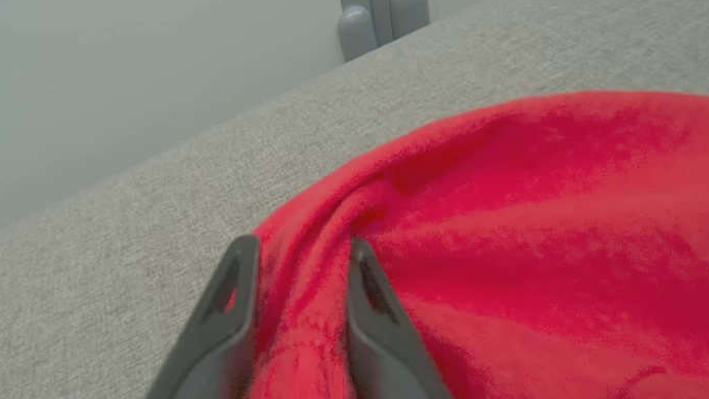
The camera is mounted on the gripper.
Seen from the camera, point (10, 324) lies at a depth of 0.187 m.
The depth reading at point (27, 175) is 0.507 m.
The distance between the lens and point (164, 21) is 0.478 m.
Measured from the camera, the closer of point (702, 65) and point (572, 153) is point (572, 153).
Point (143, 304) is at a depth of 0.180 m.
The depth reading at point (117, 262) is 0.199 m.
